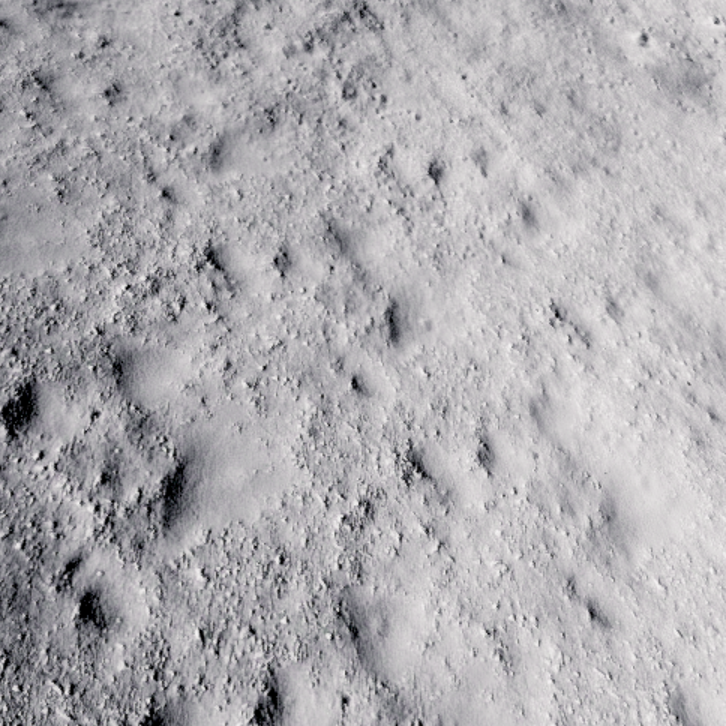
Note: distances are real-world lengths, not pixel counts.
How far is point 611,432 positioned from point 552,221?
177 inches

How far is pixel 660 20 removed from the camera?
16.3m

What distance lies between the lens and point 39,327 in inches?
216

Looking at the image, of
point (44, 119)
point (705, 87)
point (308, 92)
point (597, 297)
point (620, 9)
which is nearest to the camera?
point (44, 119)

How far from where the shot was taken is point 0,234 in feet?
19.3

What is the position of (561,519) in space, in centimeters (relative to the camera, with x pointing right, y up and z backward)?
(265, -215, -661)

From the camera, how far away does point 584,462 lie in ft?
23.8

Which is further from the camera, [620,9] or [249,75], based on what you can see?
[620,9]

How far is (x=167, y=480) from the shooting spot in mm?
5124

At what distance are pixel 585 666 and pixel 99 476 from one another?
600cm

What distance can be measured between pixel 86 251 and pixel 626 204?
33.9 ft

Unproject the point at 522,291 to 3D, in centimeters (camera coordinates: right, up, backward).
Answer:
(272, 118, -880)

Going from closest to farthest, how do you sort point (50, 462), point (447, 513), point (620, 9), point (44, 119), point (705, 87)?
point (50, 462), point (447, 513), point (44, 119), point (705, 87), point (620, 9)

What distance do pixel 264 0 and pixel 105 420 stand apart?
1051cm

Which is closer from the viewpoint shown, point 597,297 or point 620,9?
point 597,297

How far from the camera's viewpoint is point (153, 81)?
853cm

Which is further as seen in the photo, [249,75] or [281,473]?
[249,75]

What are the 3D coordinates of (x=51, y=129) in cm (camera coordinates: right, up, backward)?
(-468, 346, -709)

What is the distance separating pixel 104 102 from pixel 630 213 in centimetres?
1012

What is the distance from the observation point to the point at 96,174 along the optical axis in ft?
23.0

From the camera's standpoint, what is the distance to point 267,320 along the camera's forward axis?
6.76m

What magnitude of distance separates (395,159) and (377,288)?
3325 mm

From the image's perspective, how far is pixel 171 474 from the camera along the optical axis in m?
5.18
